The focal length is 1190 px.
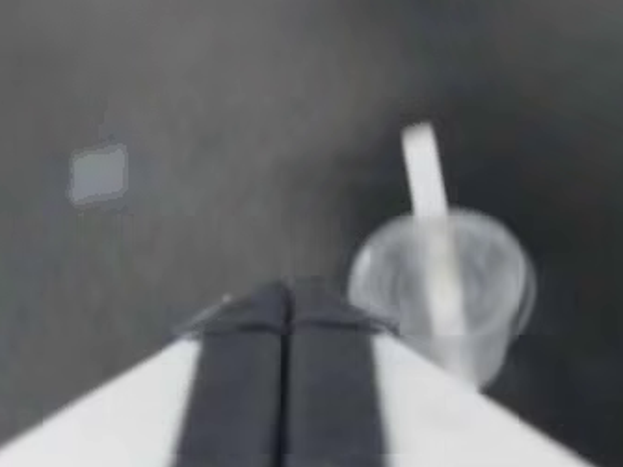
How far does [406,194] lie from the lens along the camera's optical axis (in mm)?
362

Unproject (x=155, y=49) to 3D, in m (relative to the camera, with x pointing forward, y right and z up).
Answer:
(0.438, -0.057, 0.067)

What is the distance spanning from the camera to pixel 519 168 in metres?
0.36

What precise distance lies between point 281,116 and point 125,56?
0.08 m

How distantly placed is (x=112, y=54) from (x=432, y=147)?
0.14 metres

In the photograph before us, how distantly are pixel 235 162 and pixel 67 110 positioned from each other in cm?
7.5

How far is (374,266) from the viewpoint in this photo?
11.96 inches

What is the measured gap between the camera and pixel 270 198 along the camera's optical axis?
373 mm

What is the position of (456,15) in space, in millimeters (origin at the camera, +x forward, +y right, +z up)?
(414, 50, 74)

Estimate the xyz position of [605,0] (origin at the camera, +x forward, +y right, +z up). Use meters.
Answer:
(0.404, 0.098, 0.077)

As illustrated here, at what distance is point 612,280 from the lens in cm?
32.5

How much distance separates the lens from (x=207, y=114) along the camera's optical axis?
0.41 metres

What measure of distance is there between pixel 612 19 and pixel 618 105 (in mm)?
41

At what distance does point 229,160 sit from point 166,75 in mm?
56

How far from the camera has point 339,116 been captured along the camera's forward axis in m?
0.39

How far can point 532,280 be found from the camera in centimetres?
33.1

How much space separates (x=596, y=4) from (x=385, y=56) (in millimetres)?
71

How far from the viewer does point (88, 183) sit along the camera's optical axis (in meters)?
0.40
